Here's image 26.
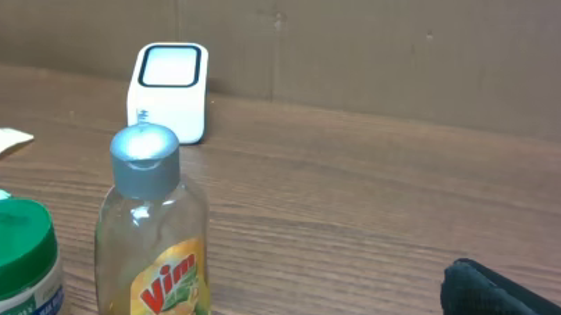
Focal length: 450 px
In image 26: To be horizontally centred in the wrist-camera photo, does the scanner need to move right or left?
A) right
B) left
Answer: A)
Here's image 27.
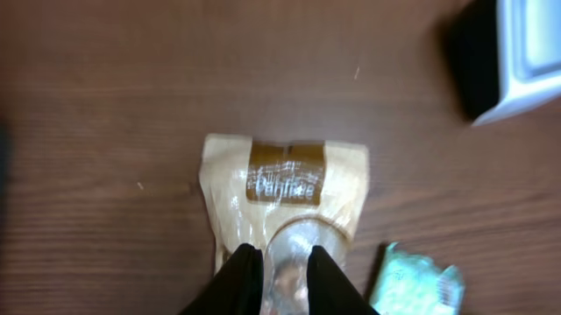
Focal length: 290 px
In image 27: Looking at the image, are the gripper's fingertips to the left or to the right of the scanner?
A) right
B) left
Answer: B)
